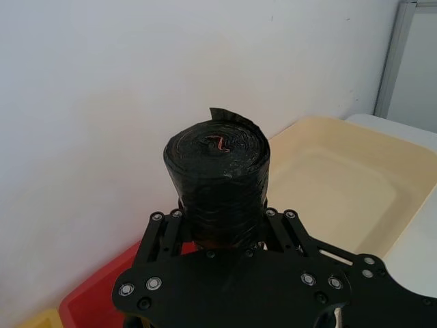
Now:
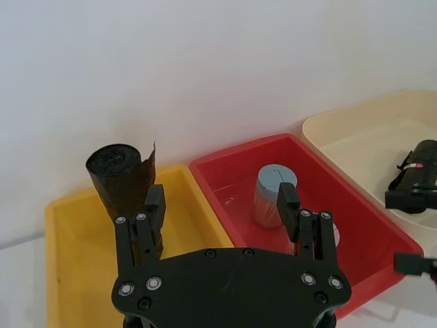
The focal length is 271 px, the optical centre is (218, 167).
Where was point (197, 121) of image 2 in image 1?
[53, 255]
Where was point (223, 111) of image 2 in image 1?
[82, 231]
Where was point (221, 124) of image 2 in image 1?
[88, 244]
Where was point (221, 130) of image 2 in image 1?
[91, 248]
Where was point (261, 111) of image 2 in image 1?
[133, 211]
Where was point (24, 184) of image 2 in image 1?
out of view
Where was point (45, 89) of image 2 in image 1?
out of view
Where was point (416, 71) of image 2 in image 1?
[295, 104]
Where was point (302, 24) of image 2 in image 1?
[134, 120]
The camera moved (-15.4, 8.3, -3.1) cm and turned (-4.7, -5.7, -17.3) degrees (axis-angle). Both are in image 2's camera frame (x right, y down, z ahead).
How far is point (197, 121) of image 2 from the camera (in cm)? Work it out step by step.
Same point in image 1: (53, 255)
Lens distortion: small
Without the rotation = (53, 255) rotated by (4.7, 5.7, 17.3) degrees = (76, 182)
Disparity in x = 76 - 197 = -121 px
Pixels from centre = 76 - 218 = -142 px
Depth = (focal length · move right - pixels from centre · move ahead) / disparity = (271 · (-15.4) - (-142) · (-3.1)) / (-121) = (-4173.4 - 440.2) / (-121) = -4613.6 / (-121) = 38.1 cm
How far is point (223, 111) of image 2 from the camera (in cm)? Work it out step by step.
Same point in image 1: (82, 231)
Lens distortion: small
Without the rotation = (82, 231) rotated by (4.7, 5.7, 17.3) degrees = (106, 169)
Disparity in x = 106 - 223 = -117 px
Pixels from centre = 106 - 218 = -112 px
Depth = (focal length · move right - pixels from centre · move ahead) / disparity = (271 · (-15.4) - (-112) · (-3.1)) / (-117) = (-4173.4 - 347.2) / (-117) = -4520.6 / (-117) = 38.6 cm
